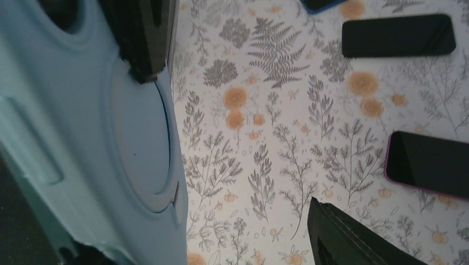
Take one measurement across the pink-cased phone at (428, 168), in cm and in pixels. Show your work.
Physical size ≈ 6.7 cm
Edge pixels: (425, 189), (434, 137)
Apparent size = sqrt((434 - 425)^2 + (189 - 137)^2) = 53 px
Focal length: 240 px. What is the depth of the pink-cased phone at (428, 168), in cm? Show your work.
Depth = focal length * physical size / apparent size = 240 * 6.7 / 53 = 30.3 cm
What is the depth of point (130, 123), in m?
0.065
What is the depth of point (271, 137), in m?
0.357
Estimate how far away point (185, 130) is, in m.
0.394
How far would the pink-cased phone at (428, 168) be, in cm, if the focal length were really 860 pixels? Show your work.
Depth = focal length * physical size / apparent size = 860 * 6.7 / 53 = 108.7 cm
